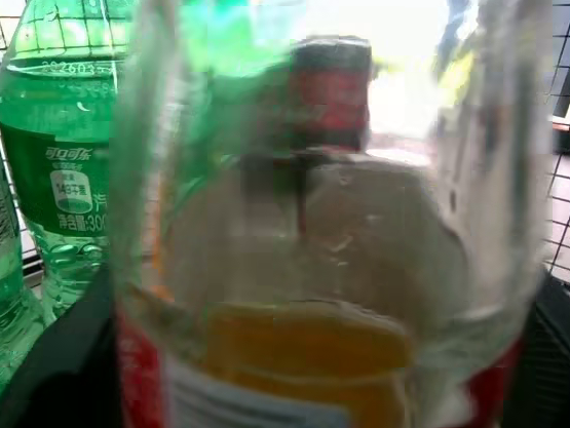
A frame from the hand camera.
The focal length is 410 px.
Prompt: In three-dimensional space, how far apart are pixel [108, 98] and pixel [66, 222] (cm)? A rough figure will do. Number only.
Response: 4

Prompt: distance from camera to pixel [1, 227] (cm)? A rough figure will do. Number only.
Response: 11

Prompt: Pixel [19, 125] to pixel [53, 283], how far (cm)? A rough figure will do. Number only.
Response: 6

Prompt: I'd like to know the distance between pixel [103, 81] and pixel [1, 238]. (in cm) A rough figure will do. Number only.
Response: 5

